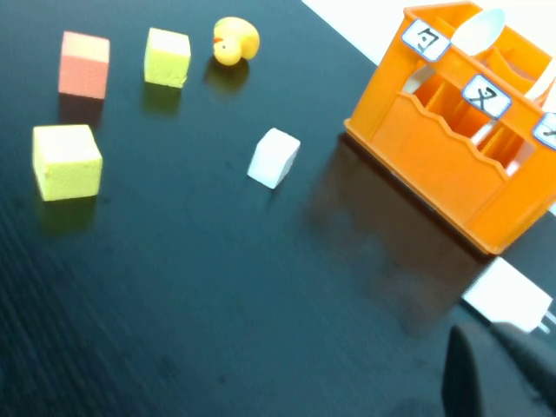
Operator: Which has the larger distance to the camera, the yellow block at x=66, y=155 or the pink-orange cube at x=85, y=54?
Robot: the pink-orange cube
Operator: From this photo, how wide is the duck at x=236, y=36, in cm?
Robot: 4.9 cm
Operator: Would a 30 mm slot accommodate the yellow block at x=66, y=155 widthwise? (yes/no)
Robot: no
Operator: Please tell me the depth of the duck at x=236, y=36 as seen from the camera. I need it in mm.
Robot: 542 mm
